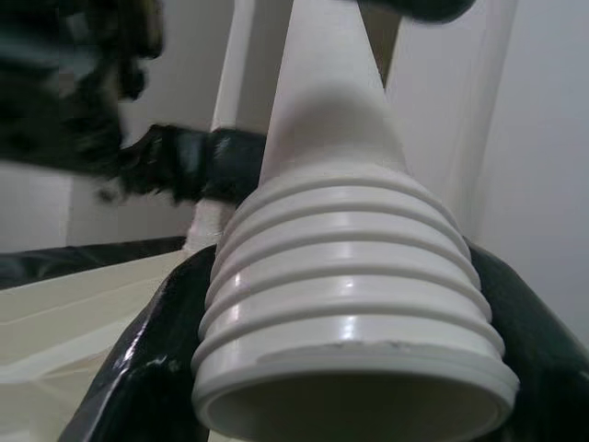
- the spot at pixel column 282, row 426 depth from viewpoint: 6.3 centimetres
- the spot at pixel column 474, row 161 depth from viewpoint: 47.7 centimetres
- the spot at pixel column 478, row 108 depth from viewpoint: 47.8 centimetres
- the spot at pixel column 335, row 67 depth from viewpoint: 8.9 centimetres
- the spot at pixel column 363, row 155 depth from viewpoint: 7.0 centimetres
